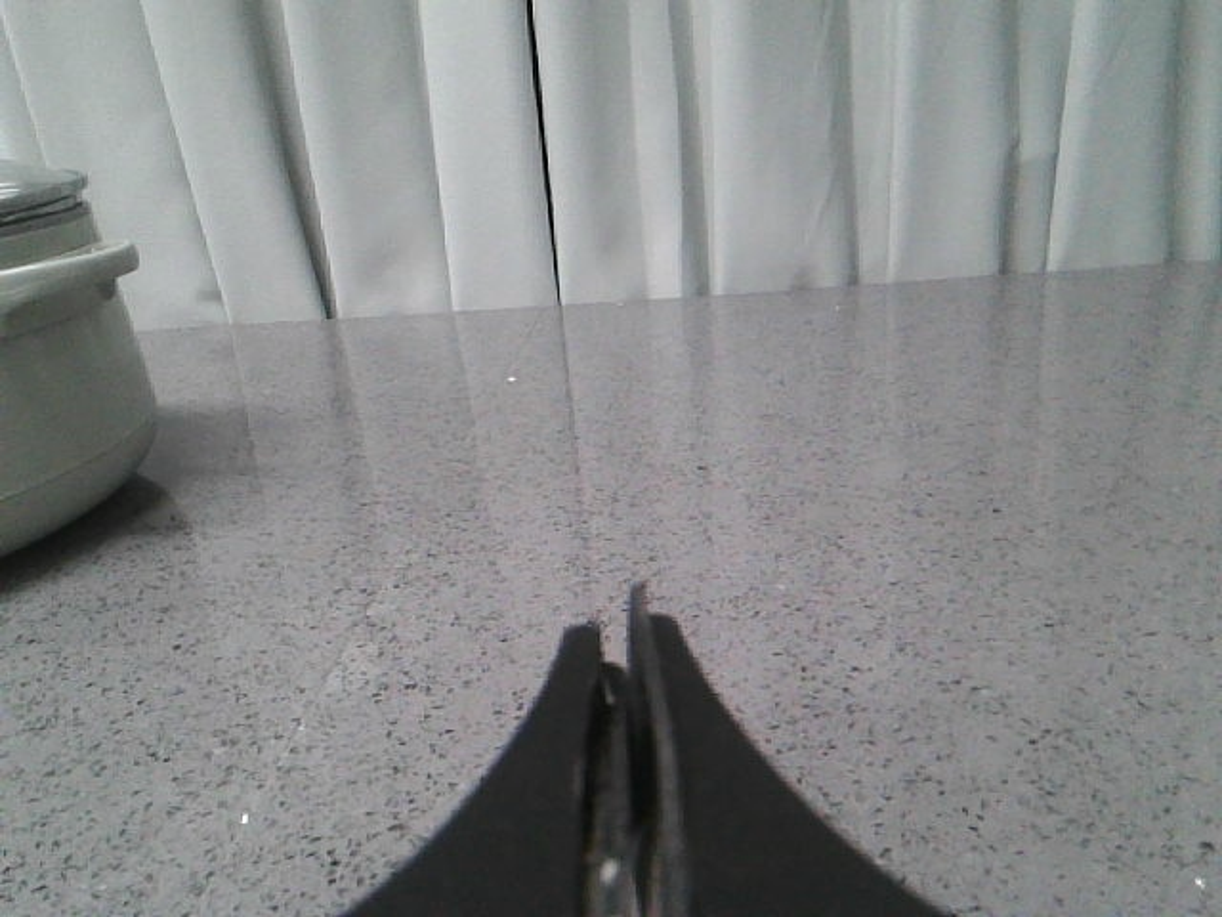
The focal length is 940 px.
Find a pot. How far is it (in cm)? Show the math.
Location: (79, 409)
Opposite edges: (78, 174), (78, 514)
Size in the image = 514 − 174 = 340 px
Physical size ≈ 15.4 cm
Depth = focal length × physical size / size in the image = 940 × 15.4 / 340 = 42.6 cm
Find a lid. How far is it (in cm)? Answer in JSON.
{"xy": [31, 190], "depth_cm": 39.0}
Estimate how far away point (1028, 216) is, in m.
0.736
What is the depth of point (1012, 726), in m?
0.256
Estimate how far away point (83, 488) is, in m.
0.403
